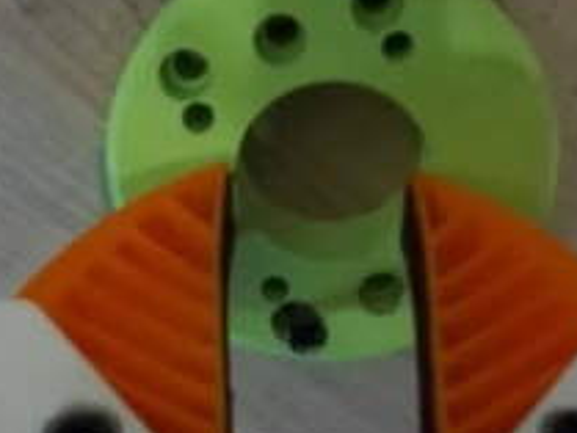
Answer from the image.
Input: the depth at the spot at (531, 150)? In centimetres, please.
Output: 21.0 centimeters.
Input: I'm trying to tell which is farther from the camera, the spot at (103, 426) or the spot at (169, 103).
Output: The spot at (169, 103).
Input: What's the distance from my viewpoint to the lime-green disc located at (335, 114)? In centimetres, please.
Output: 21.1 centimeters.
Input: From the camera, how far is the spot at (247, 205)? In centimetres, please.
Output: 21.8 centimeters.
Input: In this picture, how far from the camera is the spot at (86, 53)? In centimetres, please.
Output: 20.7 centimeters.
